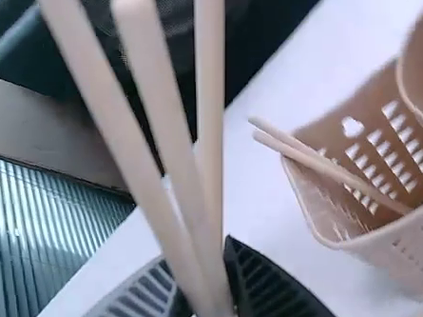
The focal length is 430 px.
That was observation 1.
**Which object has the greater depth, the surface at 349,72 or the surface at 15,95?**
The surface at 15,95.

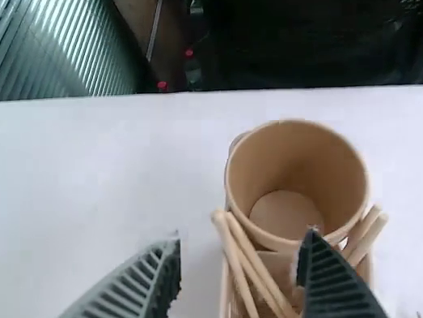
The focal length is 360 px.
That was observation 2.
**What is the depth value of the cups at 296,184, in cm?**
About 26.8cm.

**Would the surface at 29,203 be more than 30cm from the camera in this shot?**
Yes.

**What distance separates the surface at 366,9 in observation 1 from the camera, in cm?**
About 43.4cm.

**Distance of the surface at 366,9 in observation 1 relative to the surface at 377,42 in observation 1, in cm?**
About 4.6cm.

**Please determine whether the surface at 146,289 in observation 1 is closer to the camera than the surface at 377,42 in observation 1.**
Yes.

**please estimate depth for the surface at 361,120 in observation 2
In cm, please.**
About 39.9cm.

